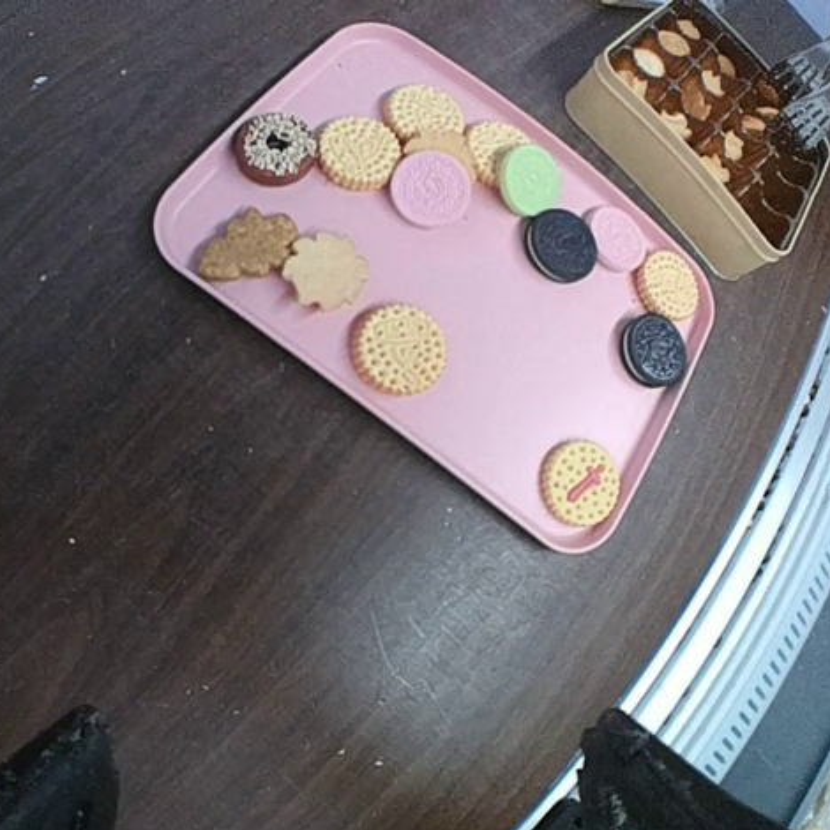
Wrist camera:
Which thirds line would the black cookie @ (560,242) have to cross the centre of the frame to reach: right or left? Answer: left
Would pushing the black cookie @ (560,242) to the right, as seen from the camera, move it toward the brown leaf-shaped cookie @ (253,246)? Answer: no
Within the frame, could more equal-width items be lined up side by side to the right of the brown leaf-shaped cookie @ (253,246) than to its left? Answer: yes
